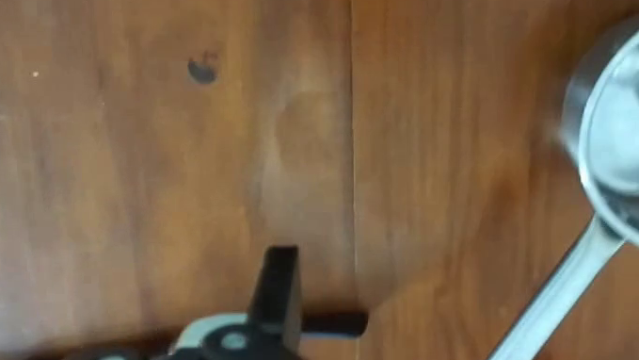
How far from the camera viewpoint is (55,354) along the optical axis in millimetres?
539

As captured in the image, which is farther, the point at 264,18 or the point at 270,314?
the point at 264,18

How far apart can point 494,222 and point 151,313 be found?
0.263 meters

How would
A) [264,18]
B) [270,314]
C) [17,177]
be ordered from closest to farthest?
[270,314]
[264,18]
[17,177]

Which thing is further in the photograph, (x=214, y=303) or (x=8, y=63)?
(x=214, y=303)

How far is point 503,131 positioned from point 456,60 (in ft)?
0.197

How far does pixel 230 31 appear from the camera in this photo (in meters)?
0.452

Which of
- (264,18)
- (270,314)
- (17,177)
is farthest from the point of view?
(17,177)

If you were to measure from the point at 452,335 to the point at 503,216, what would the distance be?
0.104 meters

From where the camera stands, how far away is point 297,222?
0.495 metres

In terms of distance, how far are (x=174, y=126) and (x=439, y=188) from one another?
18.7 cm

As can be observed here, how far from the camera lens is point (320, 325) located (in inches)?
20.20

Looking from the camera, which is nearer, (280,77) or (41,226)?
(280,77)

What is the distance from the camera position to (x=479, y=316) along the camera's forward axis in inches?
20.43

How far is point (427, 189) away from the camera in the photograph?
48.5 centimetres

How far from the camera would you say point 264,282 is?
5.42 inches

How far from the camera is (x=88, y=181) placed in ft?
1.604

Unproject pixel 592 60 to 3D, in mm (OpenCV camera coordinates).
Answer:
(173, -75, 430)

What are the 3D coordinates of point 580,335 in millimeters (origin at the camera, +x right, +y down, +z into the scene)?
(203, 121, 524)

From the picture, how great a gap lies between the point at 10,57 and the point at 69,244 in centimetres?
13.5

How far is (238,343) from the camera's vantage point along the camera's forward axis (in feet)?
0.373

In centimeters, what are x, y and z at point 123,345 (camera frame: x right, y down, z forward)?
(-14.9, 12.6, 53.4)

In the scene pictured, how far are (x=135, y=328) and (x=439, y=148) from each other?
26.4cm
